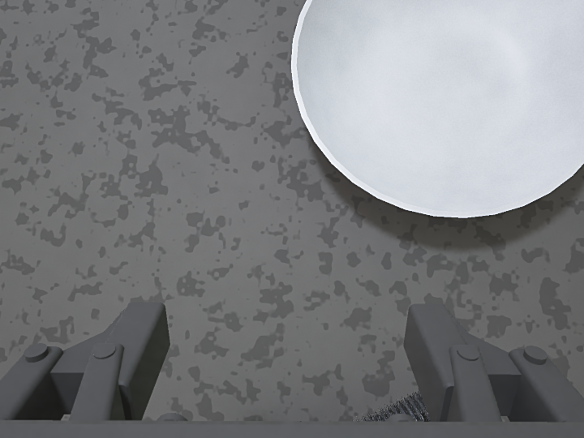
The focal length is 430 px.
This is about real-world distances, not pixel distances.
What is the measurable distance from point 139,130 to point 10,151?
0.279 ft

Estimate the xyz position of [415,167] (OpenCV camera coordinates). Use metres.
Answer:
(0.073, -0.030, 0.252)

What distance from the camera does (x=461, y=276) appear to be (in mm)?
249

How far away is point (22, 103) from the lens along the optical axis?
280mm

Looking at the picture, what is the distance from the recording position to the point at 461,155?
25.5 cm

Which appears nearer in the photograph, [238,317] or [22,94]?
[238,317]

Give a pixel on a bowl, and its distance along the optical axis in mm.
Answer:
(444,98), 261 mm

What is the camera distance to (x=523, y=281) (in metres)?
0.247

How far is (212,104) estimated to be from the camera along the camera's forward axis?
0.273 metres

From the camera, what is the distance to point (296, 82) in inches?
9.08

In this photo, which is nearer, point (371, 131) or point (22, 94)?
point (371, 131)

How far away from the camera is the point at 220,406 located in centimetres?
24.6

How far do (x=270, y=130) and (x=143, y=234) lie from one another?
0.102 meters

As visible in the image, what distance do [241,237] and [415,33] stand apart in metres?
0.167

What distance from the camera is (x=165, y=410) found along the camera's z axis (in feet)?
0.810

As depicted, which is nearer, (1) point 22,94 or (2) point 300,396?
(2) point 300,396

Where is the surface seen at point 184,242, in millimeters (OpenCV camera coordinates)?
(-66, 14, 261)

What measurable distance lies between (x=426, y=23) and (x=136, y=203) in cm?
21.4
